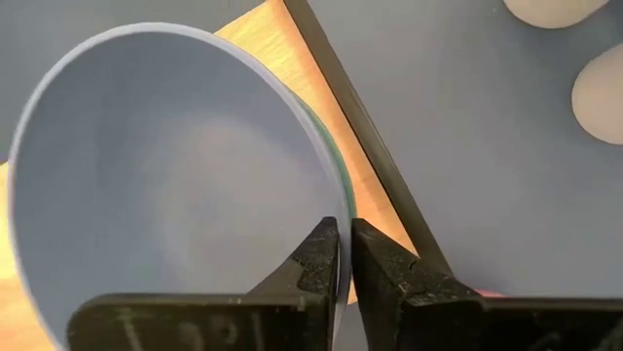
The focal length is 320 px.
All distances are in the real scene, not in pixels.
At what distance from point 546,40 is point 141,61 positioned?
40.3 cm

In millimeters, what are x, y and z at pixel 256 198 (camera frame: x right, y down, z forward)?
(-24, 9, 137)

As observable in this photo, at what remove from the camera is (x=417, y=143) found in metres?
0.357

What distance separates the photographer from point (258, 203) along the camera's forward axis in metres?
0.137

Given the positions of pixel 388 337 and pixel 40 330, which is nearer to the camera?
pixel 388 337

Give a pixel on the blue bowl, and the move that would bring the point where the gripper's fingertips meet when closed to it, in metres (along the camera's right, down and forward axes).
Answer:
(176,184), offset (-0.074, -0.015, 0.039)

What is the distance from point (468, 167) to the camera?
34.2 centimetres

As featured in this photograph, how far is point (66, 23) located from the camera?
0.411 metres

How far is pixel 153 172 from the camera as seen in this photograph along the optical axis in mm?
147

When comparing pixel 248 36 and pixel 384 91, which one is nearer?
pixel 248 36

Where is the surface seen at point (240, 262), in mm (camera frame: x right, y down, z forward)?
(-33, 40, 145)

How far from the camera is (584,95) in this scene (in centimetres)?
30.8

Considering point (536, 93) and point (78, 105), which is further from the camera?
point (536, 93)

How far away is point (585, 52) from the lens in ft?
1.084

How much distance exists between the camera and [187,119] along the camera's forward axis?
0.135 meters

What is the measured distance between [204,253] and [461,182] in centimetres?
29.0

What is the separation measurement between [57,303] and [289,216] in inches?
4.13

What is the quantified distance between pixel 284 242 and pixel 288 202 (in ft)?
0.059
